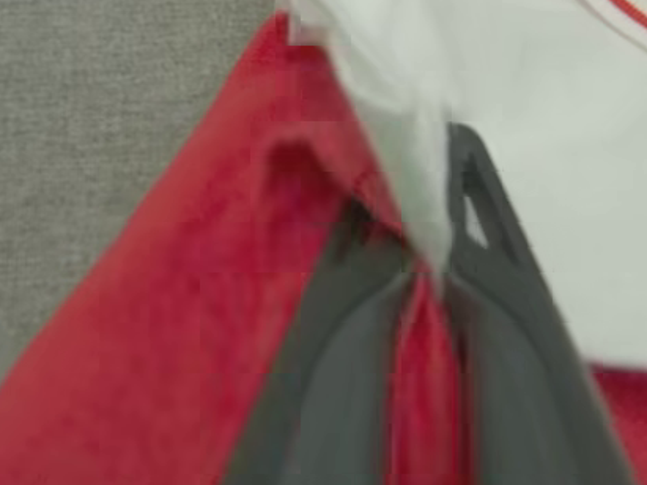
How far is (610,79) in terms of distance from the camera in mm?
140

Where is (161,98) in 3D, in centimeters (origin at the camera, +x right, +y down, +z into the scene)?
(-2.9, -2.6, 14.0)

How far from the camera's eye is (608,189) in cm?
12.6

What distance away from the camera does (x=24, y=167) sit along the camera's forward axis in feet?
0.425

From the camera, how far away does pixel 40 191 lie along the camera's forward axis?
0.416 feet

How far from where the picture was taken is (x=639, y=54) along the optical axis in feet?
0.477

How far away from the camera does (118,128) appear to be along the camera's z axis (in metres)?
0.136

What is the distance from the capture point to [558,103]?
0.444 ft

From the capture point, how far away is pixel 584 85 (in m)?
0.138

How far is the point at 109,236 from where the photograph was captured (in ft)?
0.403
